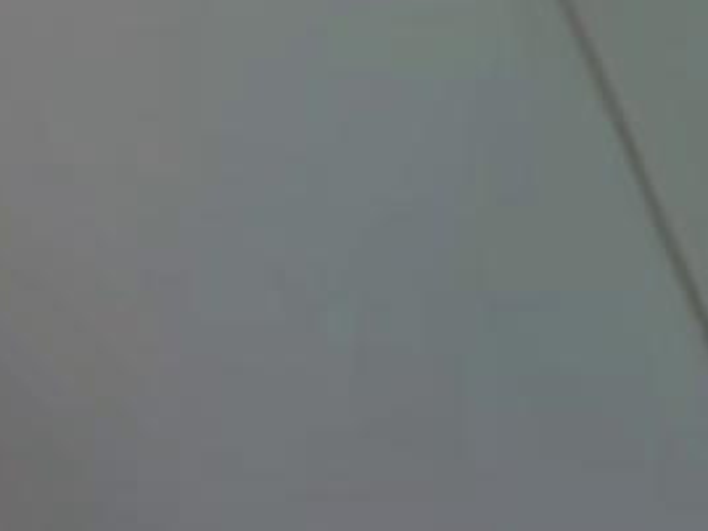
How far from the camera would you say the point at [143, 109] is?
54.1 cm
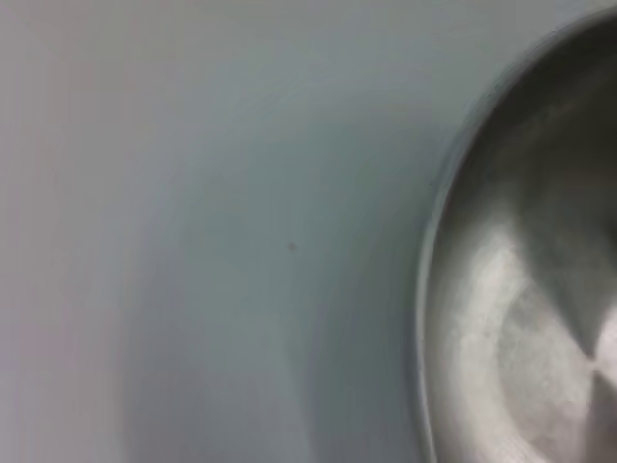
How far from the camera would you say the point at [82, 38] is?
25.0 cm
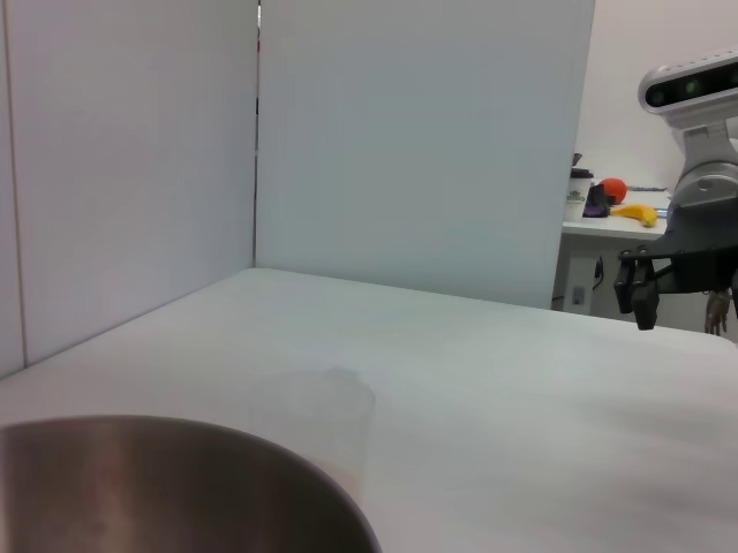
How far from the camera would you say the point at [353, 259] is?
90.8 cm
